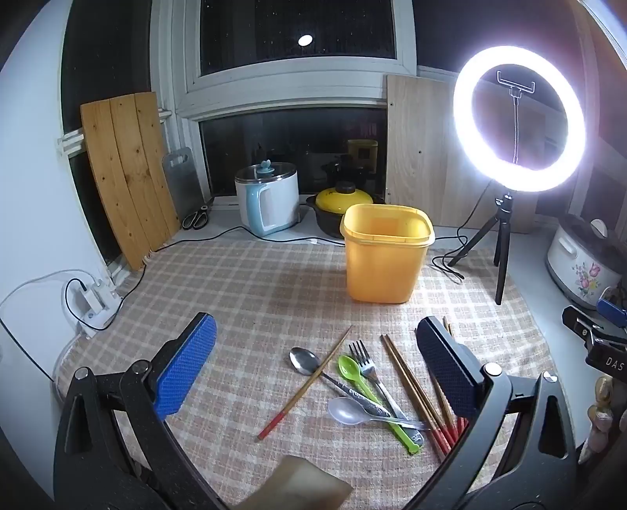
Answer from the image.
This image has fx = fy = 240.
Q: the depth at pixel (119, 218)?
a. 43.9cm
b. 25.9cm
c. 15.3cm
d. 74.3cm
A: a.
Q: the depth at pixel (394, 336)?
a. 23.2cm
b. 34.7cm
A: b.
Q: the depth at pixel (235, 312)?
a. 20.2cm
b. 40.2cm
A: b.
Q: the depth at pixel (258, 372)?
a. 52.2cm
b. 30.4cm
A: b.
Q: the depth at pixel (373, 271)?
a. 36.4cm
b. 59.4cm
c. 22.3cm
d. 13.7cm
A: a.
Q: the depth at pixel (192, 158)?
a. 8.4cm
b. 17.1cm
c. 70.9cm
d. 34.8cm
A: c.
